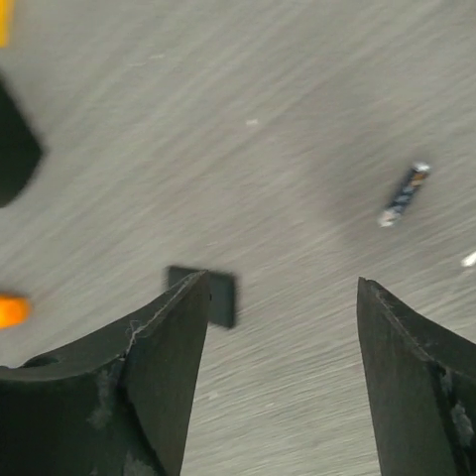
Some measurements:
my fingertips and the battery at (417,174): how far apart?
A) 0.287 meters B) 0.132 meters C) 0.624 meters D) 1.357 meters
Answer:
B
